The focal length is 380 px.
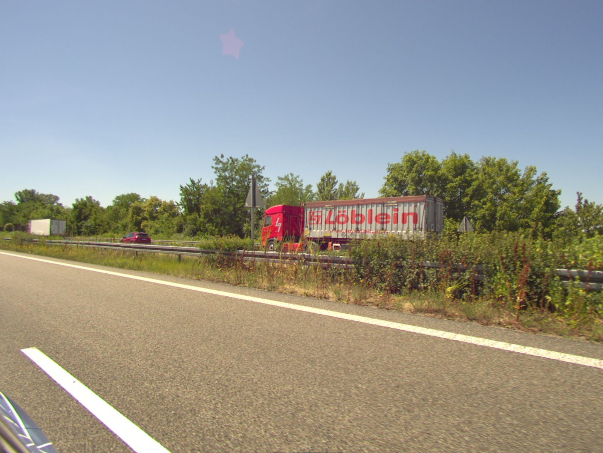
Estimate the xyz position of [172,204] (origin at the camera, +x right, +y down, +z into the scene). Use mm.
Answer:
(-24496, -3962, 71921)

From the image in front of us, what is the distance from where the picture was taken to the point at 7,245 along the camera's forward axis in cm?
3235

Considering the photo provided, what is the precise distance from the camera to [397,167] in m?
35.7

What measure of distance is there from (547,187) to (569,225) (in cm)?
333

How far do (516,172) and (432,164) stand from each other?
6544 millimetres

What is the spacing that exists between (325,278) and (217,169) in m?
46.8

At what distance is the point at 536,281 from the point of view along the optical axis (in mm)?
6361

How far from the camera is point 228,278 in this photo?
11411mm

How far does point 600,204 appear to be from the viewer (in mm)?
26888

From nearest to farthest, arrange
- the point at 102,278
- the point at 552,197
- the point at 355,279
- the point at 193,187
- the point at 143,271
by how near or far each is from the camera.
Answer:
the point at 355,279, the point at 102,278, the point at 143,271, the point at 552,197, the point at 193,187

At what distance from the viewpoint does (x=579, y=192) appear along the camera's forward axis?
2594 centimetres

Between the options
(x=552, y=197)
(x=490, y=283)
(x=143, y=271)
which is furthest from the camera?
(x=552, y=197)

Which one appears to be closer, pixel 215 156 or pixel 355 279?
pixel 355 279

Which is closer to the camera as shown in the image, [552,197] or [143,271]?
[143,271]

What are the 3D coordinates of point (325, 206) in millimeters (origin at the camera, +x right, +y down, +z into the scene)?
(1628, -1309, 25227)

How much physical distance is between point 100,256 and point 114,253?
6.13ft

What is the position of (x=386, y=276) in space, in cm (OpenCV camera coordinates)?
(189, 109, 837)

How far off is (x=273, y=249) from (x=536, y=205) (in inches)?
950

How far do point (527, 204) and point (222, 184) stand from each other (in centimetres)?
3919

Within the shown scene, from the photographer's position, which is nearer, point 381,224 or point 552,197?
point 381,224

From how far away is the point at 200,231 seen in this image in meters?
57.4

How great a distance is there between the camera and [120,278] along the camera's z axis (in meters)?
11.8

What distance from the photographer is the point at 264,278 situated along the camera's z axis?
11.0 meters
